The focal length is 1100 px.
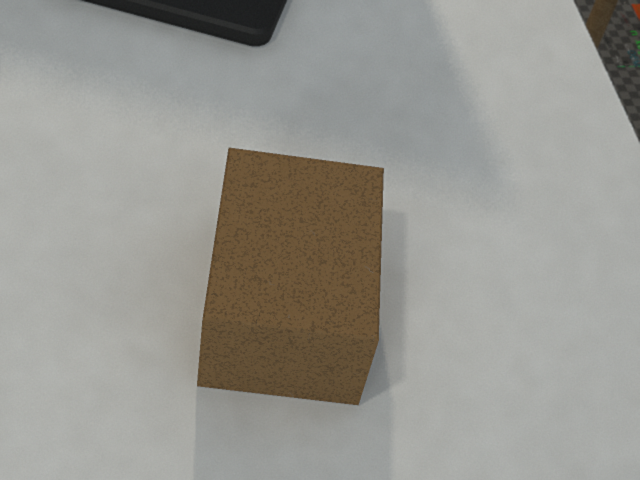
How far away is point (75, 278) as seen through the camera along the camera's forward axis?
0.463 meters

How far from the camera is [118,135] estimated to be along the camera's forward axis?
20.30 inches

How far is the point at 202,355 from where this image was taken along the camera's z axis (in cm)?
41.9

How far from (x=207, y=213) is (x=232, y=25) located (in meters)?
0.116

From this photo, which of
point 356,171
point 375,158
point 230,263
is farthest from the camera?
point 375,158

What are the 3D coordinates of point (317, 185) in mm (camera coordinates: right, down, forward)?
(-1, -22, 447)

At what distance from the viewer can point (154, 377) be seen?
438mm

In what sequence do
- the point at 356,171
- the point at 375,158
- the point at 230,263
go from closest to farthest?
the point at 230,263
the point at 356,171
the point at 375,158

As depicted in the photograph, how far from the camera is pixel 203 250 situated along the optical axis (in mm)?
480

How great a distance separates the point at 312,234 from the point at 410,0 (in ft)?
0.733

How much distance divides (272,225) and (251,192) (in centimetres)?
1.8

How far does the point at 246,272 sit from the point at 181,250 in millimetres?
72

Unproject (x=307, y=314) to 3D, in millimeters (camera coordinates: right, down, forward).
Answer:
(-5, 28, 407)

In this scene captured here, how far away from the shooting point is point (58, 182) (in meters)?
0.493

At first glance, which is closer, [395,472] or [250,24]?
[395,472]

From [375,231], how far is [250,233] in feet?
0.163

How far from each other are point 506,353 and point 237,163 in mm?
139

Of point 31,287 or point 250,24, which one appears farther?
point 250,24

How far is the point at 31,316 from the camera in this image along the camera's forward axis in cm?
44.8

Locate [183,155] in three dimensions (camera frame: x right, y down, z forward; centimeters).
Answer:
(-6.4, -3.9, 51.3)

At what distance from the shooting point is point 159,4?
559 millimetres

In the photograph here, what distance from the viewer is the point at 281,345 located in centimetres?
41.1
